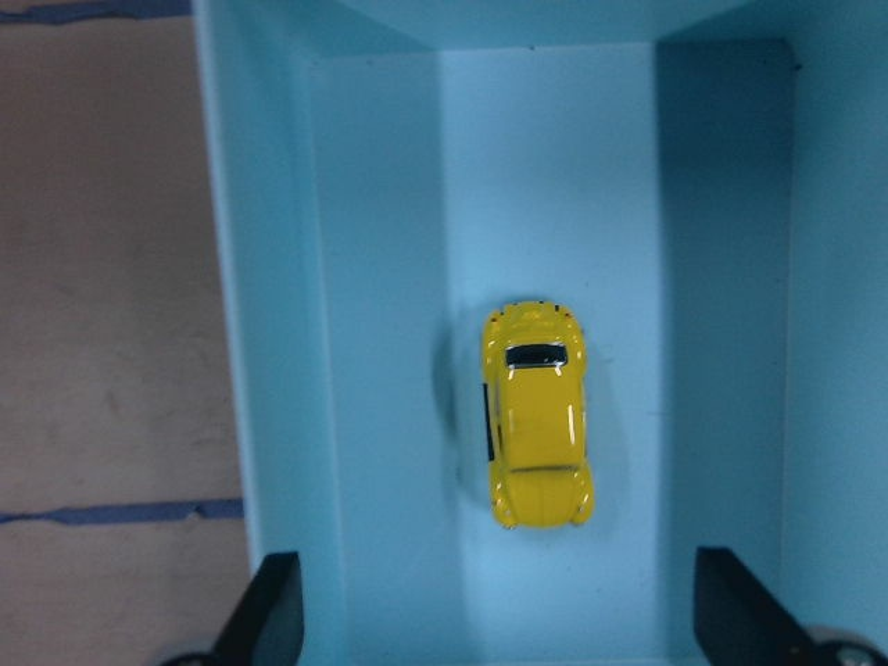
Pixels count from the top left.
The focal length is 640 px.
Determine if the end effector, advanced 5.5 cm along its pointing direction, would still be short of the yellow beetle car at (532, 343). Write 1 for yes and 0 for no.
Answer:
1
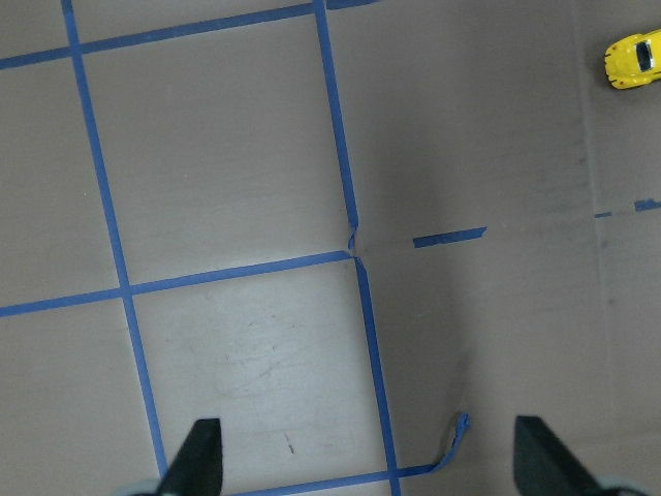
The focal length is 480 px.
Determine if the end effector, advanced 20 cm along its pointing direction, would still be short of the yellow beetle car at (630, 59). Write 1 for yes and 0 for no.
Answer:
1
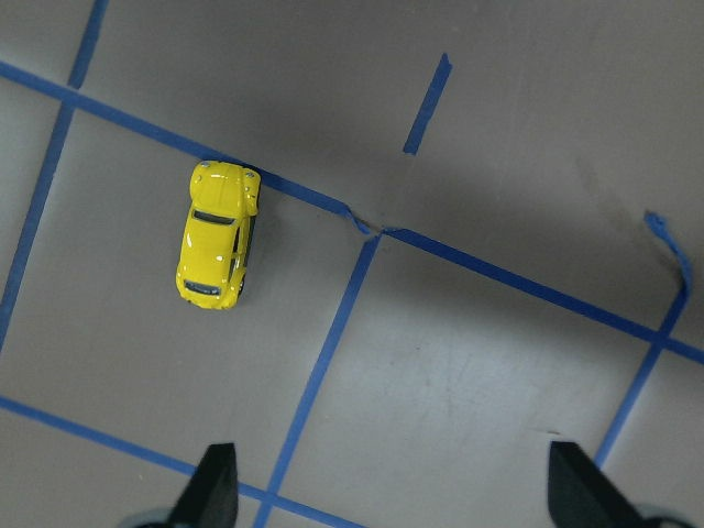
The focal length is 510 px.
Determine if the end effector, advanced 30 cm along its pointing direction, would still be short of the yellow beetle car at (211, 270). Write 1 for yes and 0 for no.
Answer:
0
